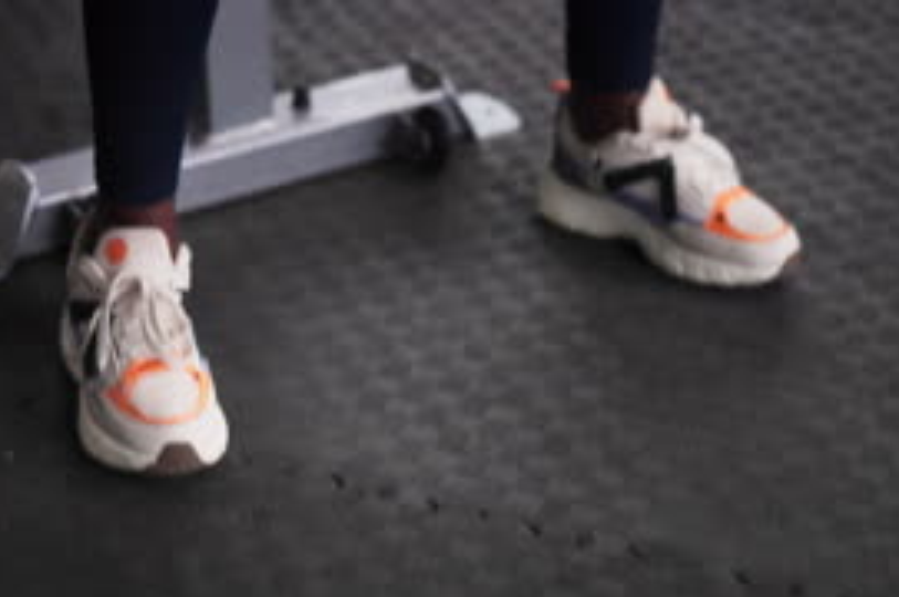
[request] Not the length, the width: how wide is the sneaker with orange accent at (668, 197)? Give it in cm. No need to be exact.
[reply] 12 cm
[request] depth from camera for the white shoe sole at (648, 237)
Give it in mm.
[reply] 2182 mm
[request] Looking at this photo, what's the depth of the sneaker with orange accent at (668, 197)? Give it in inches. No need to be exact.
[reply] 85 in
